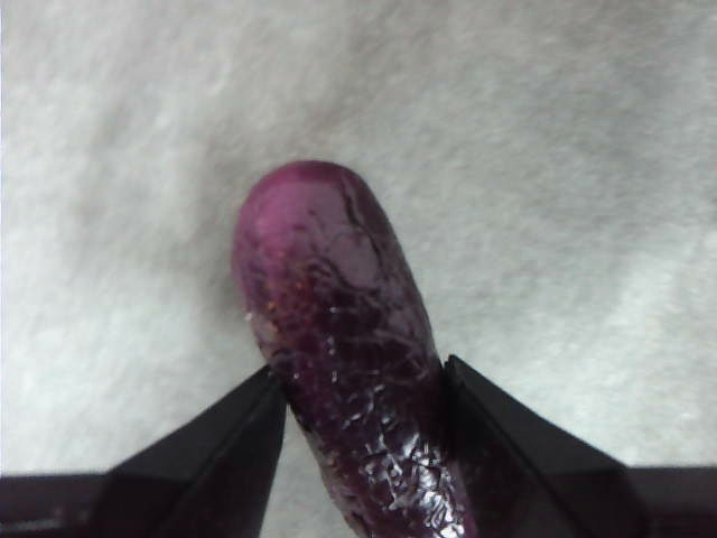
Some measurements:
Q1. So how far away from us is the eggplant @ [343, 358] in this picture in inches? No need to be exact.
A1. Approximately 4 inches.

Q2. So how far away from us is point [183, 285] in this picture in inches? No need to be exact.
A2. Approximately 6 inches.

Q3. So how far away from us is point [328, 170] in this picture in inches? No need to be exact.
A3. Approximately 4 inches.

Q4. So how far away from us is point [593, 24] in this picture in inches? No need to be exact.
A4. Approximately 6 inches.

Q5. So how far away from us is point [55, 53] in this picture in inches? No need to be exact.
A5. Approximately 5 inches.

